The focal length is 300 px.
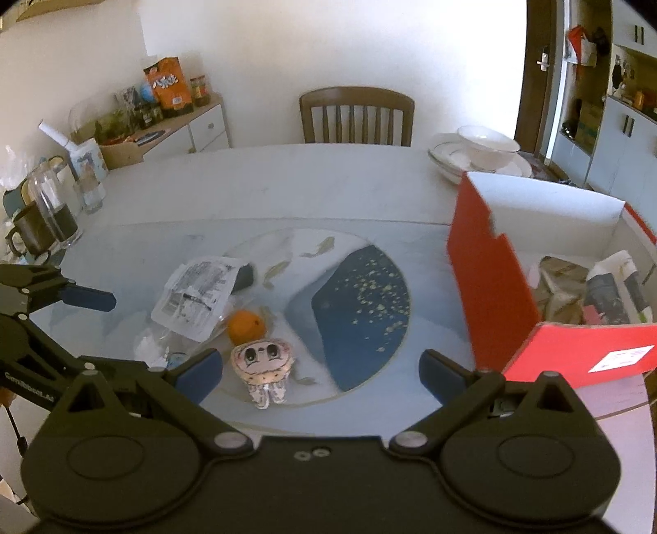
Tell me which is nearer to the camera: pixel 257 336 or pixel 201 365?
pixel 201 365

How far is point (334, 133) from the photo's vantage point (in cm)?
117.0

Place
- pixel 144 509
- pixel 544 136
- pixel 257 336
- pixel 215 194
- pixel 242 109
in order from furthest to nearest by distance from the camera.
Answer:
pixel 544 136, pixel 242 109, pixel 215 194, pixel 257 336, pixel 144 509

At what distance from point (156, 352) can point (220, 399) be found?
7.5 cm

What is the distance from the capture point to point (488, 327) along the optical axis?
228mm

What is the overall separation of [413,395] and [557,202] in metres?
0.294

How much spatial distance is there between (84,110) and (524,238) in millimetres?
1250

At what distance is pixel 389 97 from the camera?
0.975 metres

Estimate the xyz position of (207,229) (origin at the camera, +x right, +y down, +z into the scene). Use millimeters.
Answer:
(-171, -75, 431)

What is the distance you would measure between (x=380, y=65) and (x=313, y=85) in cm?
28.4

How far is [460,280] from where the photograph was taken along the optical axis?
31.0 cm

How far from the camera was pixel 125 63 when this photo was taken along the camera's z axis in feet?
2.746

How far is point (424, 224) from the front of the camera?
0.404 meters

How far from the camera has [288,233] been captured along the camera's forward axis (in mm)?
408

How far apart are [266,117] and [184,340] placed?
119.9 centimetres

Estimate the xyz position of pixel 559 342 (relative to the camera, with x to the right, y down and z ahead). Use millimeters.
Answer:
(157, 41, 153)

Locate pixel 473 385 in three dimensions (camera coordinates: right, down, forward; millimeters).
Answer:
(45, 31, 79)

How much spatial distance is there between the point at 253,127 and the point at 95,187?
0.846 m

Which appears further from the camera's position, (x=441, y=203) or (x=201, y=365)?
(x=441, y=203)

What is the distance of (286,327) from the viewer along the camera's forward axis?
0.298m

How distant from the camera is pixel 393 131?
3.550 feet

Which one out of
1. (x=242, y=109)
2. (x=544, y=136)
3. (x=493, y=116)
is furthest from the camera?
(x=544, y=136)

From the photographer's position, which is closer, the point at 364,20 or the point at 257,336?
the point at 257,336
